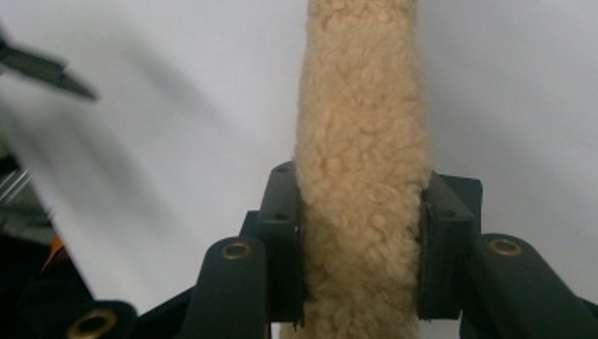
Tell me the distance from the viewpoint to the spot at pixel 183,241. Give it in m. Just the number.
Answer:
0.244
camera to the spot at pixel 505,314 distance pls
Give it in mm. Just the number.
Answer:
56
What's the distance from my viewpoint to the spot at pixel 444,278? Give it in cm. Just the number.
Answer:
7.7
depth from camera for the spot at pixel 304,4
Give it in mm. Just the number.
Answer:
256
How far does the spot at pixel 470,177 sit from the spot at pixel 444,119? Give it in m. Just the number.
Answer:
0.036
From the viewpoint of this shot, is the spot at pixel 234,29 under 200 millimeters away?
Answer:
No.
